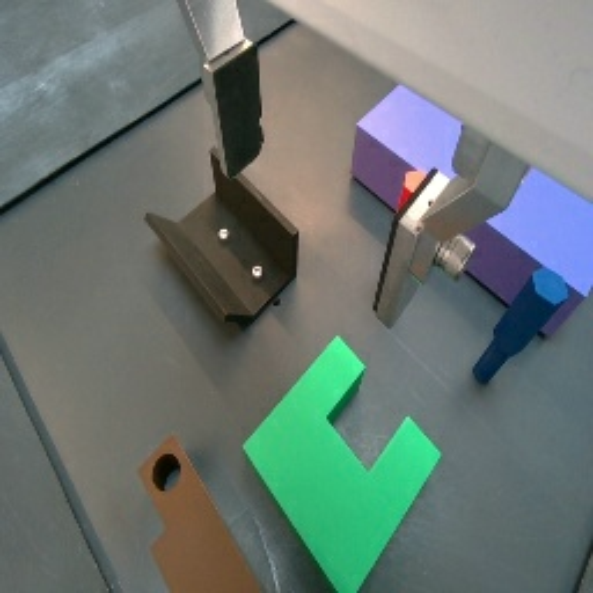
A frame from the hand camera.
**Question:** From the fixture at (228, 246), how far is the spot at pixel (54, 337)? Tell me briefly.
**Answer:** Roughly 16.9 centimetres.

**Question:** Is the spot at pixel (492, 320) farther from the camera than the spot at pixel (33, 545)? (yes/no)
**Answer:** Yes.

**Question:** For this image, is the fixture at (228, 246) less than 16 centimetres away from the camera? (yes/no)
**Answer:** No.

